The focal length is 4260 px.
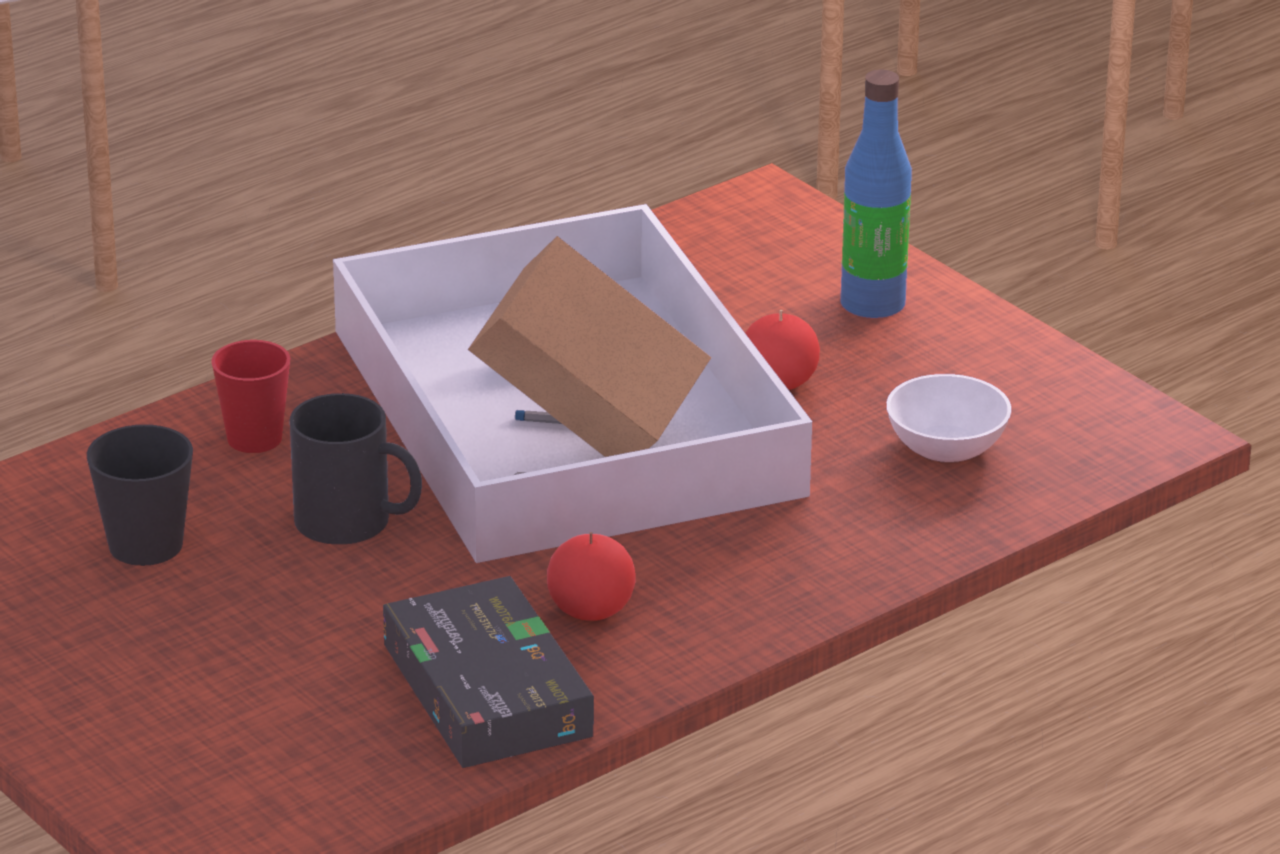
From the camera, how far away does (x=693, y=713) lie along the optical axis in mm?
3384

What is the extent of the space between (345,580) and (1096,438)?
26.80 inches

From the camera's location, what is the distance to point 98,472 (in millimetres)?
3491

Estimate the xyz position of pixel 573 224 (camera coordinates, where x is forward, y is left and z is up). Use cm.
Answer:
(388.8, 6.1, 18.5)

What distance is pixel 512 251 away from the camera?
388.0 cm

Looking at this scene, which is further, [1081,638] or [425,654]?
[1081,638]

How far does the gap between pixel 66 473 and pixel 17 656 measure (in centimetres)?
27.2

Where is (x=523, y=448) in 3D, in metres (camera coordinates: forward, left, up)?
(3.692, 0.101, -0.019)

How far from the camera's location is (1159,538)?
495.7 cm

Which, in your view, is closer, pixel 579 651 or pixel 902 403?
pixel 579 651

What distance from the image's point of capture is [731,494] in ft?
11.829

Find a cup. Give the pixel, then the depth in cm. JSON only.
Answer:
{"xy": [252, 393], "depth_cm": 364.6}

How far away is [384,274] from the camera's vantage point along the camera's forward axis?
3.843 metres

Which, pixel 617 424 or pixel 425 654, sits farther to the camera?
pixel 617 424

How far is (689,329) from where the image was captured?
3.840 metres

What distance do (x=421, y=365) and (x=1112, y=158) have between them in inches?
73.16

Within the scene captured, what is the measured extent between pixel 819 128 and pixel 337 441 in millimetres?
2083

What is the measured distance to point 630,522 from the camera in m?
3.582
